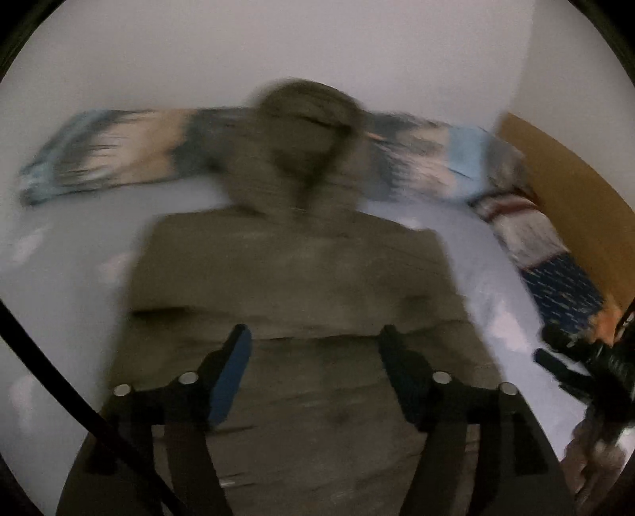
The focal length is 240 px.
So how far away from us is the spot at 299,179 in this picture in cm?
about 50.1 centimetres
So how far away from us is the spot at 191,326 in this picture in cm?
about 23.1 centimetres
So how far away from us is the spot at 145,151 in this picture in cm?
about 43.5 centimetres
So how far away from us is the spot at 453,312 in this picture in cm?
about 32.6 centimetres
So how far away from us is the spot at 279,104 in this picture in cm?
about 38.3 centimetres
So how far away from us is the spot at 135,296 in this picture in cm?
about 23.3 centimetres
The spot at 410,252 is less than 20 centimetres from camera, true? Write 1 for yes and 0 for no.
0
